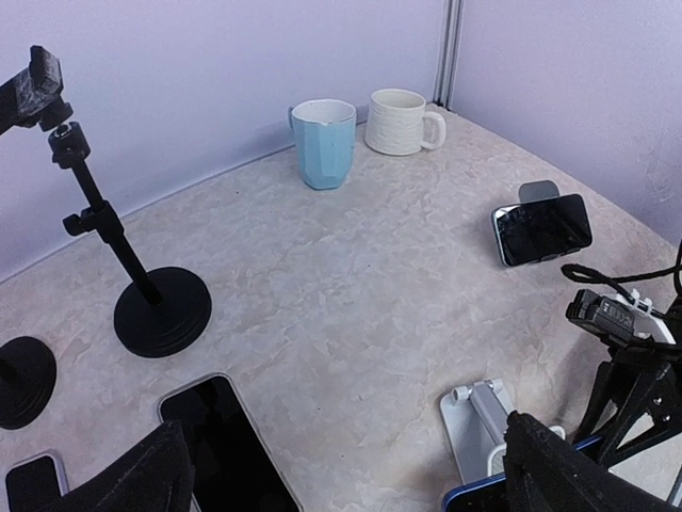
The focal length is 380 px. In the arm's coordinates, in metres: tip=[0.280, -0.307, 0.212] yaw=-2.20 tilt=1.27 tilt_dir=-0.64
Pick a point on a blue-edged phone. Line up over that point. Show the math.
Blue-edged phone: at (484, 495)
Where the gripper would land: below the picture
Offset right in the picture ≈ 0.092 m
Offset up in the picture ≈ 0.003 m
Picture right, in the arm's axes = (cos(yaw), sin(yaw)) = (cos(-2.20), sin(-2.20)) = (-0.589, -0.808)
Picture up, in the arm's axes = (-sin(yaw), cos(yaw)) = (0.808, -0.589)
Move = offset right × picture right + offset up × picture up = 0.092 × (-0.589, -0.808) + 0.003 × (0.808, -0.589) = (-0.052, -0.076) m
New position = tip + move = (0.280, -0.307) + (-0.052, -0.076) = (0.228, -0.383) m
Length of the move = √((-0.052)² + (-0.076)²) = 0.092 m
Lined up to begin with (within 0.02 m)? 0.092 ≥ 0.02, so no
